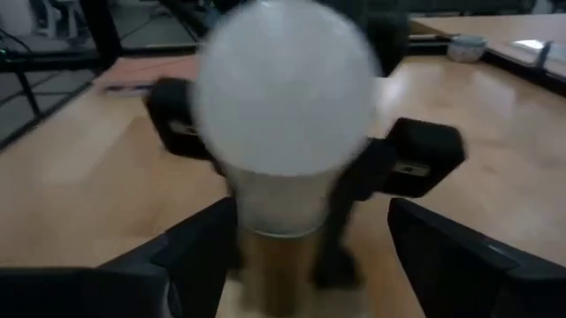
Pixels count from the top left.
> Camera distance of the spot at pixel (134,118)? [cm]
Around 36.7 cm.
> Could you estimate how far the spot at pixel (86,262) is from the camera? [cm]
It's about 19.4 cm away.
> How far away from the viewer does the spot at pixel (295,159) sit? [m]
0.087 m.
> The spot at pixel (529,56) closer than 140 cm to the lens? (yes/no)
yes
